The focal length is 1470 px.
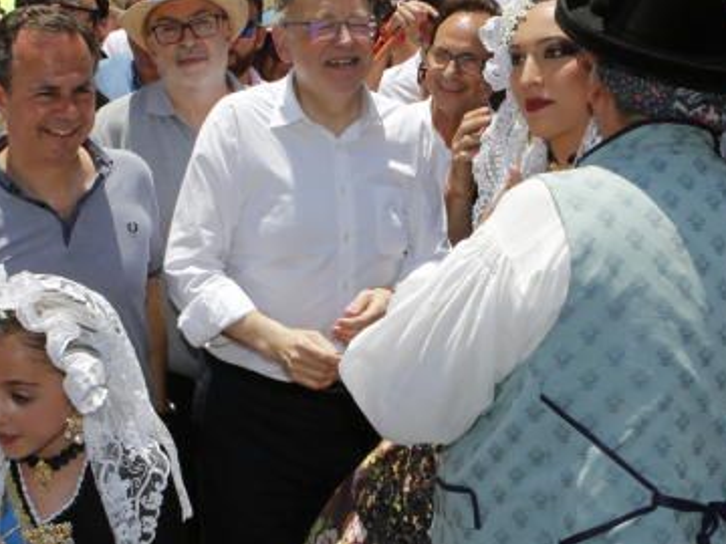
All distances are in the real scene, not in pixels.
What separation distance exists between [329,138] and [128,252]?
0.60m

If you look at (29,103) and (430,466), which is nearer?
(430,466)

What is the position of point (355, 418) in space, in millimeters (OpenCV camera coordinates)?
(-16, 365, 3694)

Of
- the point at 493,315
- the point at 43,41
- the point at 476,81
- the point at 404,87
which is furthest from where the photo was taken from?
the point at 404,87

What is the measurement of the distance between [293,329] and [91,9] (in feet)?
7.77

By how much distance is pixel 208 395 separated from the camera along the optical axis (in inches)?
151

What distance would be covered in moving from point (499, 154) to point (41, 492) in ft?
5.17

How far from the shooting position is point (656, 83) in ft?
7.92

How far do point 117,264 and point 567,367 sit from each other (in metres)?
1.74

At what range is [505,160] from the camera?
12.6 ft

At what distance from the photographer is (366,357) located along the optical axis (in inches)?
96.2

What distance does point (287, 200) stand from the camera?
3736 mm

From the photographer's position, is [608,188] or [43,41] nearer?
[608,188]

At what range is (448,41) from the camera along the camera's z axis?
4643 millimetres

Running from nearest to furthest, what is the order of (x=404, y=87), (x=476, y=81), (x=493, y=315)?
(x=493, y=315) < (x=476, y=81) < (x=404, y=87)

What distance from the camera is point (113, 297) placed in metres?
3.74

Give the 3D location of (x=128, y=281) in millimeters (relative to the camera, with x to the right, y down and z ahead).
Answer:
(-599, 22, 3786)

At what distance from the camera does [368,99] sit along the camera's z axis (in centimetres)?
396

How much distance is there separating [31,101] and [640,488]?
77.3 inches

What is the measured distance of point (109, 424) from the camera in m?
2.84

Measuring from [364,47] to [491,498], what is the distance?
1723 mm

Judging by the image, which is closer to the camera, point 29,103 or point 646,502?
point 646,502

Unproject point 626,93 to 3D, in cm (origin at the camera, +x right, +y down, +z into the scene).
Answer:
(44, -30, 245)
